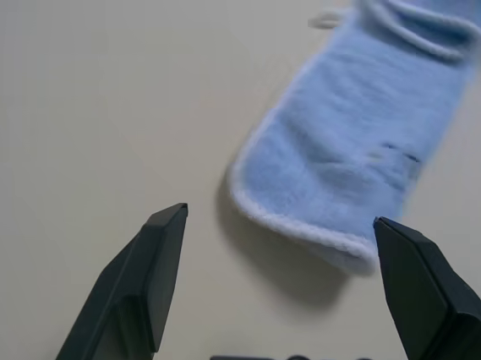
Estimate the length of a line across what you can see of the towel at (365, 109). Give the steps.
Physical span ≈ 11.6 cm
Edge pixels: (298, 75), (436, 146)
Apparent span = √((436 − 298)² + (146 − 75)²) = 155 px
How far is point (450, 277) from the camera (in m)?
0.086
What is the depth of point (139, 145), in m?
0.229
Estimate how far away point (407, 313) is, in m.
0.097
